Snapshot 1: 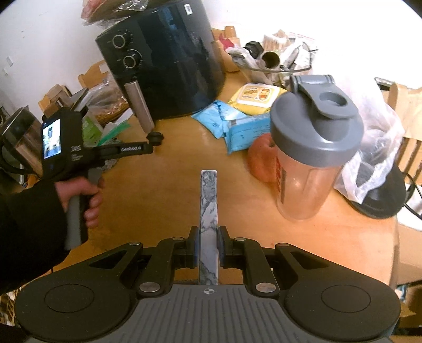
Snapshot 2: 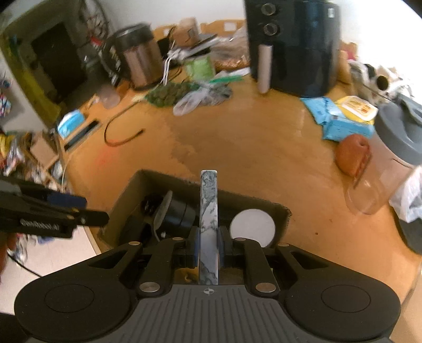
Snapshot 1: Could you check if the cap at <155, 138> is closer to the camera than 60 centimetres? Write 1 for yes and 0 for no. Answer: 1
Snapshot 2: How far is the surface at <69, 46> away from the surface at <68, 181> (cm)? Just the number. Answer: 370.2
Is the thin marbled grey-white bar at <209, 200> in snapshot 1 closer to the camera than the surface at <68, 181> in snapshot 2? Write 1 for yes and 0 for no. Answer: 1
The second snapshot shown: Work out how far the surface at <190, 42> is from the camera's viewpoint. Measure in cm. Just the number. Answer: 44.5
